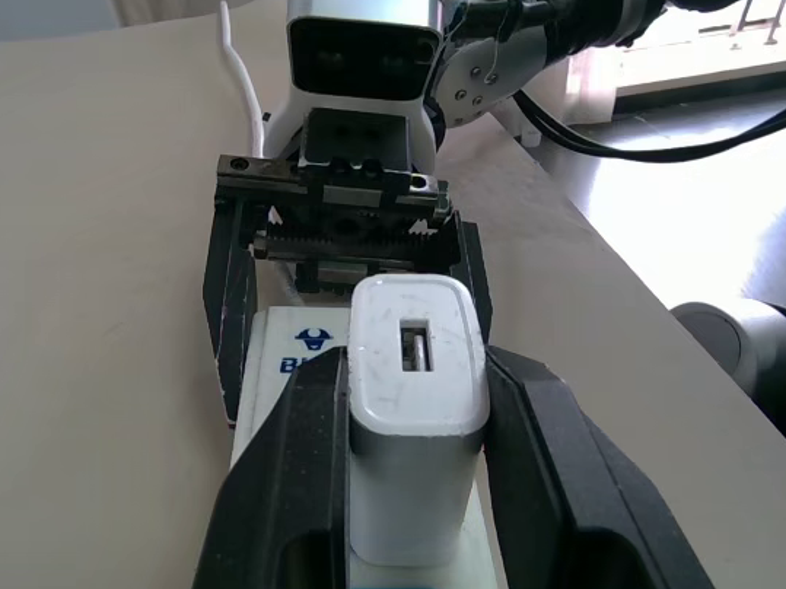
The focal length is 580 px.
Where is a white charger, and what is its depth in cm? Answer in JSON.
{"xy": [417, 397], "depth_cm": 9.0}
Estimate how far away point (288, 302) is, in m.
0.23
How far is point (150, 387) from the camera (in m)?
0.20
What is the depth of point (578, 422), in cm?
7.4
